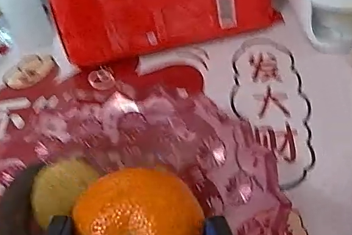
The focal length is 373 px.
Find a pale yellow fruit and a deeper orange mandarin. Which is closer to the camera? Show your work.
Pale yellow fruit: at (61, 187), depth ≈ 28.3 cm
Deeper orange mandarin: at (137, 233), depth ≈ 10.6 cm
Depths: 10.6 < 28.3
Answer: deeper orange mandarin
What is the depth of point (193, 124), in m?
0.324
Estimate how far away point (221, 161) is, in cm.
30.3
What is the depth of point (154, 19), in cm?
44.4
